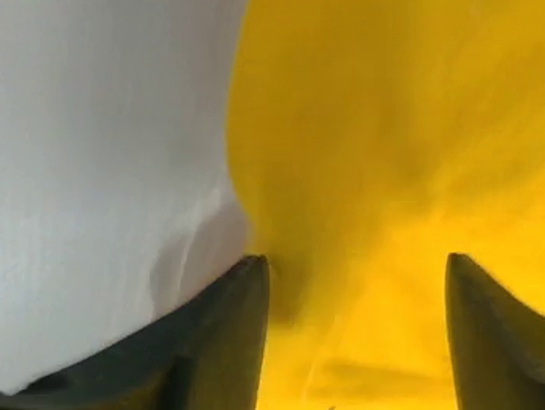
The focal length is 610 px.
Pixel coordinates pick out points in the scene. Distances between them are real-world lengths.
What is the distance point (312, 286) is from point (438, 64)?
2.91 inches

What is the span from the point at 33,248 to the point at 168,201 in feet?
0.146

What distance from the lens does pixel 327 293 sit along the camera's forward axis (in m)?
0.176

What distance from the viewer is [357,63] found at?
0.433 ft

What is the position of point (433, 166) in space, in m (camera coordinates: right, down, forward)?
(0.040, -0.010, 0.147)

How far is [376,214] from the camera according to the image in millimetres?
157

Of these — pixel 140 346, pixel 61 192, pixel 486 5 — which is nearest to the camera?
pixel 140 346

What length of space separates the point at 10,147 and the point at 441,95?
0.105 meters

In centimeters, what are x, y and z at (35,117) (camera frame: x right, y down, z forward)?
(-5.5, -2.1, 15.0)

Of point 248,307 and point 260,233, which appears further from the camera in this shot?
point 260,233

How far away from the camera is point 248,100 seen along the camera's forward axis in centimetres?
14.1

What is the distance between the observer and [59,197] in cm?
16.6

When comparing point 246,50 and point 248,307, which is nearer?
point 248,307

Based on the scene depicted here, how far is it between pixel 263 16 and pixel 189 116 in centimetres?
3.2

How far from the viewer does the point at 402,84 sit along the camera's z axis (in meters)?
0.134

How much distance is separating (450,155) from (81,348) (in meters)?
0.137

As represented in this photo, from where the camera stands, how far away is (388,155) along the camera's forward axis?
0.146 meters

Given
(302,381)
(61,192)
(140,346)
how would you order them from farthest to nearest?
(302,381), (61,192), (140,346)

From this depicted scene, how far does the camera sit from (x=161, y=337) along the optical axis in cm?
9.6

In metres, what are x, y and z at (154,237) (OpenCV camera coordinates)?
(-0.032, 0.009, 0.174)

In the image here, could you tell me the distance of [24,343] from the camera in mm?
210

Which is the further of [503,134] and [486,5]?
[503,134]

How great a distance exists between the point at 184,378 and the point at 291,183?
0.081 metres
